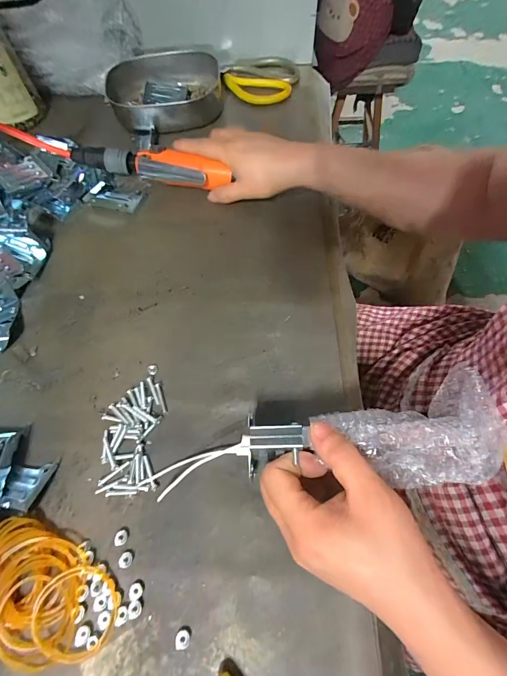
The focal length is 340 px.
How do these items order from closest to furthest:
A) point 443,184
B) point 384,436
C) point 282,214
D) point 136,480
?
1. point 384,436
2. point 136,480
3. point 443,184
4. point 282,214

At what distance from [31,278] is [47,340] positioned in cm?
7.9

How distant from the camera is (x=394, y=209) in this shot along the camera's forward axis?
352 mm

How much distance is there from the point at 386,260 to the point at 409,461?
1018 mm

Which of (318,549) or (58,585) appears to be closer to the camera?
(318,549)

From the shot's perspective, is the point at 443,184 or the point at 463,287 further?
the point at 463,287

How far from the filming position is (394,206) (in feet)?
1.145

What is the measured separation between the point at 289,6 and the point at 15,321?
688 millimetres

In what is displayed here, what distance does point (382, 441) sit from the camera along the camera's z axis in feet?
0.717

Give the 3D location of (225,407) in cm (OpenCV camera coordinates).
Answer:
(-2.5, 6.0, 29.7)

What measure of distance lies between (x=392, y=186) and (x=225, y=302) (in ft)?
0.680

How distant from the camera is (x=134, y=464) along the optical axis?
0.276m

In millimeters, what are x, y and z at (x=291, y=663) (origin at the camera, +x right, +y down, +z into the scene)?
(25, 211, 226)

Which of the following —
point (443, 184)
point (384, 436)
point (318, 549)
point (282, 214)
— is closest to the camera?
point (318, 549)

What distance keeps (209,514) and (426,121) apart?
74.90 inches

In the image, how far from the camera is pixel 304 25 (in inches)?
25.20

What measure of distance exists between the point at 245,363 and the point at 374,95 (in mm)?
1126

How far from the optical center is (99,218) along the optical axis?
1.310 ft

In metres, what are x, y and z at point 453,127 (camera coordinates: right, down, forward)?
(0.936, -0.987, 1.528)

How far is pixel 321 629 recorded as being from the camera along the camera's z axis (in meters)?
0.234

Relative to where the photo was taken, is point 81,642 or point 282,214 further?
point 282,214

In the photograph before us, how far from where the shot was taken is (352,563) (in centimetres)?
18.7

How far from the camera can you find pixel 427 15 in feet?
5.910
